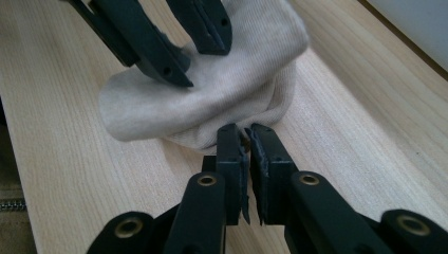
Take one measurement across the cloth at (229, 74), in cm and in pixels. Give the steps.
Actual size ≈ 7.9 cm
Edges: (135, 139), (303, 25)
Size in the image = √((303 - 135)² + (139 - 25)²) = 203 px
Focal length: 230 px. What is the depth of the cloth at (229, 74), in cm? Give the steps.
Distance from the camera = focal length · actual size / size in the image = 230 · 7.9 / 203 = 9.0 cm
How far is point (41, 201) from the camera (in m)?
0.117
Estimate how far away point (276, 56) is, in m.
0.083
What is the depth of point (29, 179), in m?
0.121
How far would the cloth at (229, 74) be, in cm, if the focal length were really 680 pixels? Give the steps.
Distance from the camera = focal length · actual size / size in the image = 680 · 7.9 / 203 = 26.5 cm
